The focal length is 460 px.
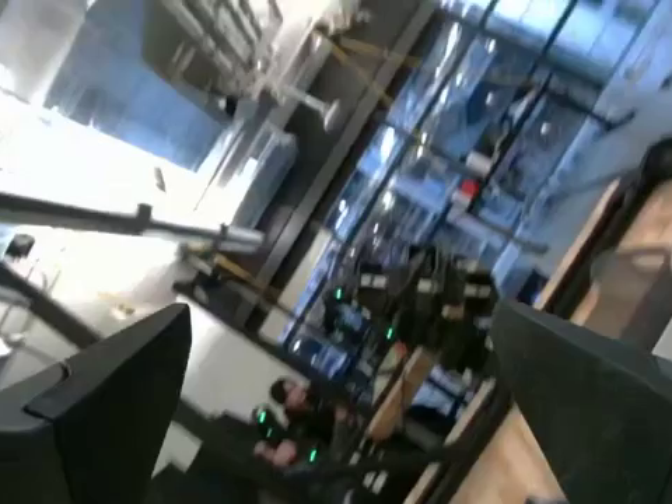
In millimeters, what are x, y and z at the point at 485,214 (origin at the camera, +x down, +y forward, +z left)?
(-352, 4409, -1402)

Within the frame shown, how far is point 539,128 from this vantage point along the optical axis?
13.963ft

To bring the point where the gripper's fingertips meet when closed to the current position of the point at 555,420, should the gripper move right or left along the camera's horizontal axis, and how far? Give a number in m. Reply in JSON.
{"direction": "right", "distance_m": 0.040}

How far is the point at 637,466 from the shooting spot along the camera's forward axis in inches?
2.91

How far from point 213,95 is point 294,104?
1.011 m

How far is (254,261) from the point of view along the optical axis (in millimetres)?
4752

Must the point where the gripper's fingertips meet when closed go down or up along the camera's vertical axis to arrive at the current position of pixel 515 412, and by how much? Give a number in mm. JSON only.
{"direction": "down", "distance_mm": 221}

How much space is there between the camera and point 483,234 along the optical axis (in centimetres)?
427.0

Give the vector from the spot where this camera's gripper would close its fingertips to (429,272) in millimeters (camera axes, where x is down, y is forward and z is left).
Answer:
(7, 480, -113)

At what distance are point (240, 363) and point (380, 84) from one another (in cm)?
298.0

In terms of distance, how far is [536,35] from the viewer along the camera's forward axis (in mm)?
4115

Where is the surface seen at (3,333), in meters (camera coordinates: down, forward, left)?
(0.551, 2.921, 2.234)

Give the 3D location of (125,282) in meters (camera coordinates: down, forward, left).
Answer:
(0.251, 3.716, 1.762)

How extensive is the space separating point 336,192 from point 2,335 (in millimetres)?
2986

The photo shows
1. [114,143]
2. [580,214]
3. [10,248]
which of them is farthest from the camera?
[580,214]

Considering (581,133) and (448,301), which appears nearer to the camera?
(448,301)

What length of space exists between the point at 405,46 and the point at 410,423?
3634 millimetres

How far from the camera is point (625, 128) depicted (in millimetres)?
4047

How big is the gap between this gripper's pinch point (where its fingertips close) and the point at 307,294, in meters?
4.542

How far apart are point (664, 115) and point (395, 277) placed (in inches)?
150.94

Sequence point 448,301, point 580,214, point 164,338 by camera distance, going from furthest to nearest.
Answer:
point 580,214 > point 448,301 > point 164,338

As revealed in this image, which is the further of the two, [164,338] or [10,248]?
[10,248]

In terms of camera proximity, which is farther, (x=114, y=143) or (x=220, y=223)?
(x=220, y=223)

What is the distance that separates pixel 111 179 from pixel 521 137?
139.18 inches

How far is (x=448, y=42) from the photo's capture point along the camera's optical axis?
4229 mm

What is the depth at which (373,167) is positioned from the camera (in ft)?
14.563

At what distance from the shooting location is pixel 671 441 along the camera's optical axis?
0.069 metres
